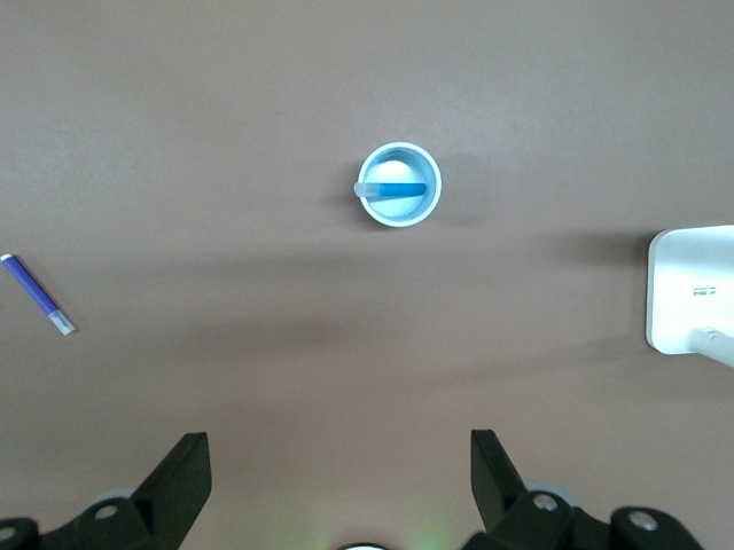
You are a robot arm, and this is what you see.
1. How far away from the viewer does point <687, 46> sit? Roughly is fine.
53 centimeters
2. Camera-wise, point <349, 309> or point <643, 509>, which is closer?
point <643, 509>
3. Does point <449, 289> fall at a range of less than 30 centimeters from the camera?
no
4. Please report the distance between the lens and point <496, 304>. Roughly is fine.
60 centimeters
